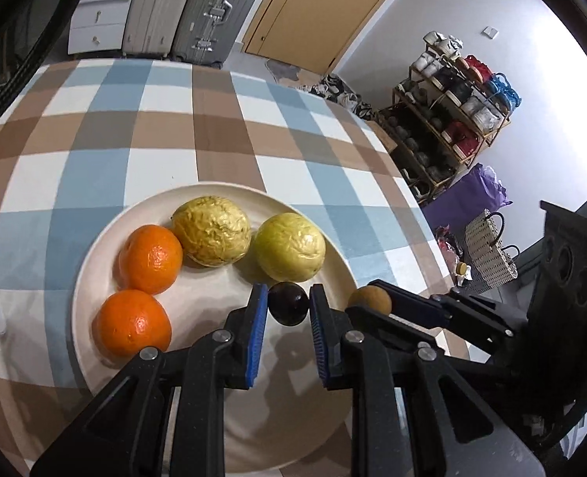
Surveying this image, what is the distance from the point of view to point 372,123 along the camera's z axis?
1.630 metres

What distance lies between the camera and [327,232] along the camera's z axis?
10.98 inches

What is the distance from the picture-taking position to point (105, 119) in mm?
193

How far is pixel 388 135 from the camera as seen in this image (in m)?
1.650

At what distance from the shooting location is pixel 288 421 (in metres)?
0.149

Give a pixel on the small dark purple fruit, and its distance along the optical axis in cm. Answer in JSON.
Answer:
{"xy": [289, 303], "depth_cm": 13.3}

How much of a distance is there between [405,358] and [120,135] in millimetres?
304

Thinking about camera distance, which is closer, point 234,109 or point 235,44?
point 234,109

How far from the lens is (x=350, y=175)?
37.0 centimetres

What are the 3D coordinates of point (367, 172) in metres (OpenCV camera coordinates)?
(0.134, -0.118, 0.406)

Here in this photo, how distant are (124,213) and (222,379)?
0.455ft

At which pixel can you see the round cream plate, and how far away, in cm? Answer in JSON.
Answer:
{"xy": [99, 256], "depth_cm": 12.3}

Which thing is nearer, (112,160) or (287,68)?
(112,160)

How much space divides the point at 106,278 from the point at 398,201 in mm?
446

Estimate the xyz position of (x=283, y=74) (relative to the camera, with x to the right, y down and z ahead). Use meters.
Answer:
(-0.089, -1.539, 1.884)

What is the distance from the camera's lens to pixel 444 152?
1.434 metres

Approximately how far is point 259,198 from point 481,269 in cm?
121.8

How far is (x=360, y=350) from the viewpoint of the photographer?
0.071m

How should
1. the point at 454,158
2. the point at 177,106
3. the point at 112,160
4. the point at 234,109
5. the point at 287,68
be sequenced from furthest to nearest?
the point at 287,68
the point at 454,158
the point at 234,109
the point at 177,106
the point at 112,160
